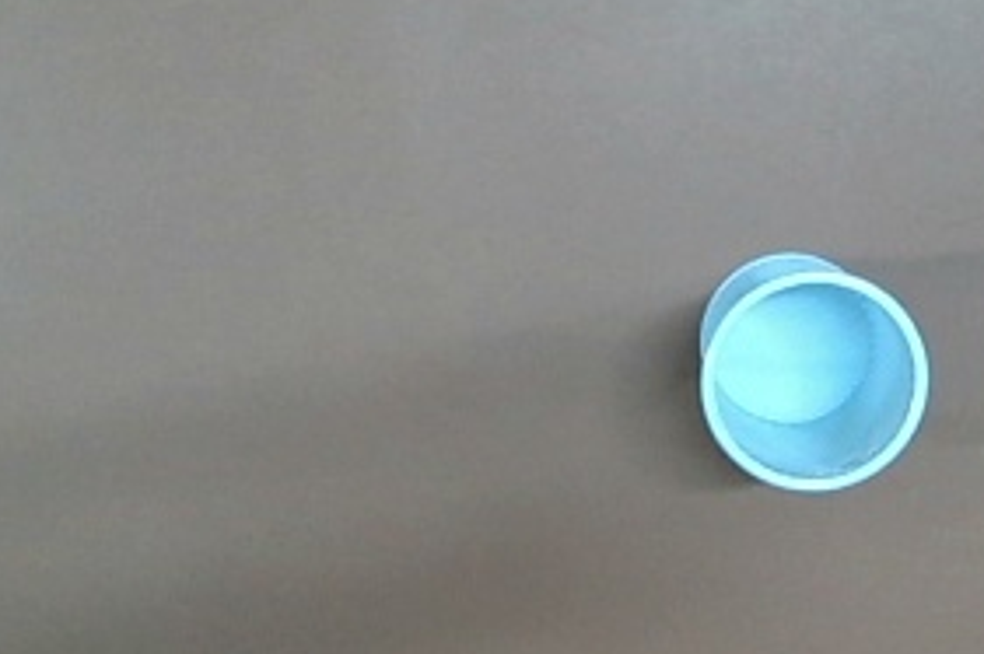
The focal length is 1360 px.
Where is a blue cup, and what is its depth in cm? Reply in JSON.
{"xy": [810, 358], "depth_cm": 62.5}
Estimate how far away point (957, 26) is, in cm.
61.1
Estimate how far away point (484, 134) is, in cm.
62.0
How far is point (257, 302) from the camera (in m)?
0.63
